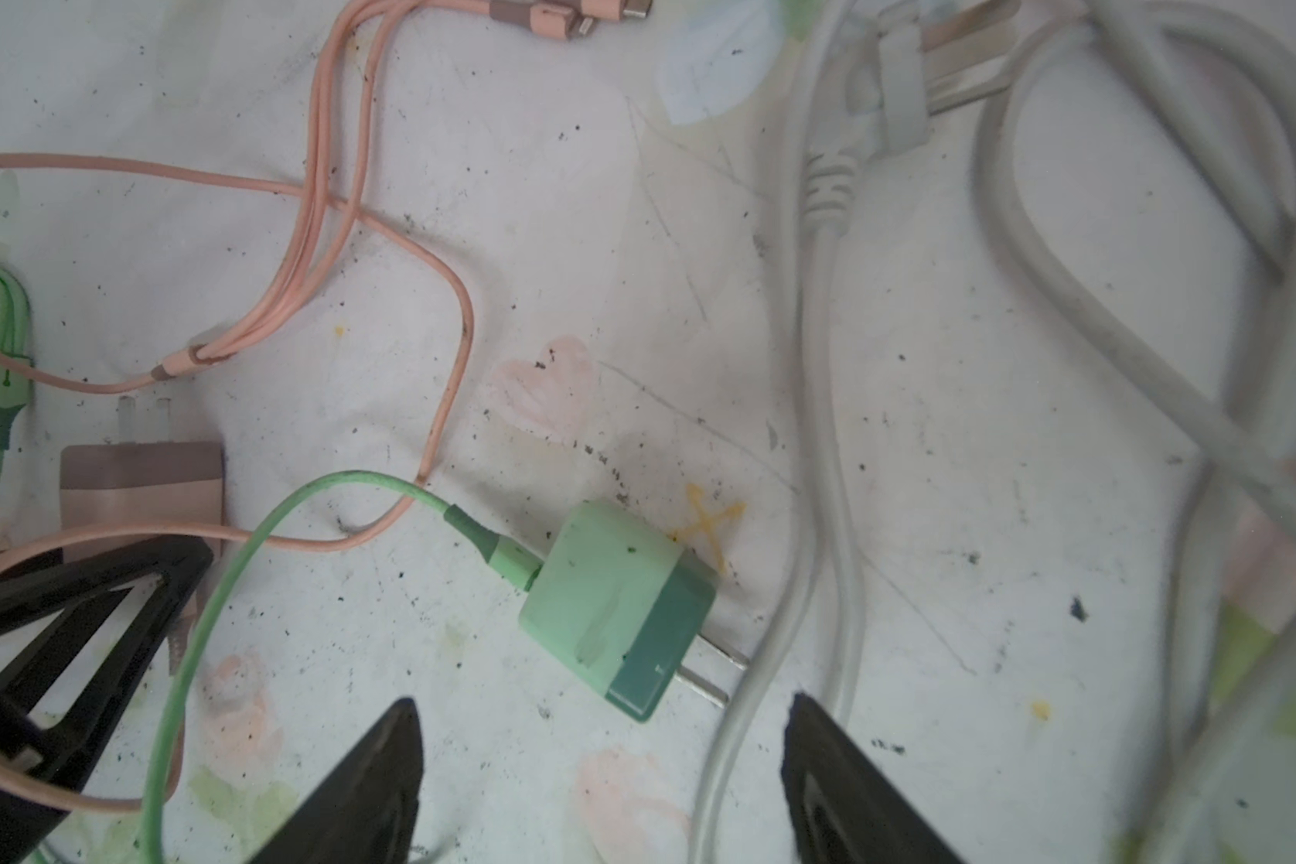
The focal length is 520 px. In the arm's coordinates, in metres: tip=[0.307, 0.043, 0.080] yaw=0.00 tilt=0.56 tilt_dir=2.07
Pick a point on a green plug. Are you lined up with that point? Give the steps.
Green plug: pixel (614, 605)
Going straight down, the gripper lands at: (646, 636)
Offset right in the image ~ -0.009 m
Offset up in the image ~ 0.007 m
Image right, in the arm's axes = (cos(yaw), sin(yaw)) = (cos(0.00), sin(0.00)) = (1.000, 0.000)
Image up, in the arm's axes = (-sin(yaw), cos(yaw)) = (0.000, 1.000)
Move = offset right * image right + offset up * image up = -0.009 * (1.000, 0.000) + 0.007 * (0.000, 1.000) = (-0.009, 0.007) m
New position = tip + move = (0.307, 0.043) + (-0.009, 0.007) = (0.298, 0.050) m
Distance to move = sqrt((-0.009)**2 + 0.007**2) = 0.011 m
Lined up (within 0.02 m)? 0.011 < 0.02, so yes
